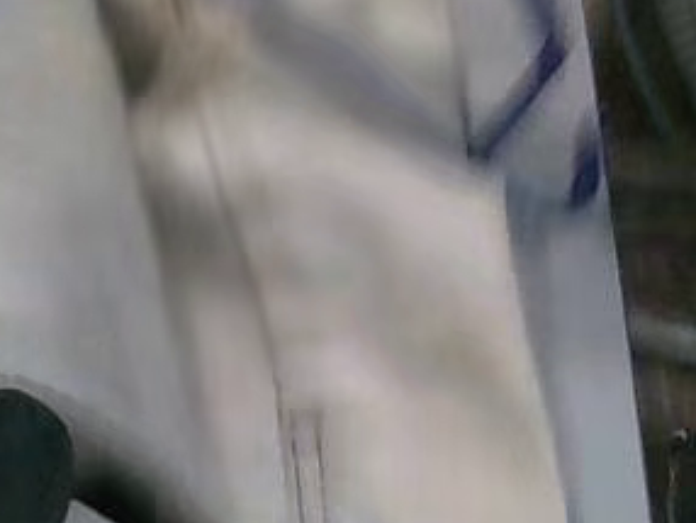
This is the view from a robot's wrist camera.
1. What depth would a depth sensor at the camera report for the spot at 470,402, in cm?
24.3
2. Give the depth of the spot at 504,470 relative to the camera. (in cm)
22.9
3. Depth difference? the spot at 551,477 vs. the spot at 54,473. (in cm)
13.9
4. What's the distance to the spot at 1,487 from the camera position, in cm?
8.0
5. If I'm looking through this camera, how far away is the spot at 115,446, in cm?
12.1
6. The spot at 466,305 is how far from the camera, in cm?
27.1
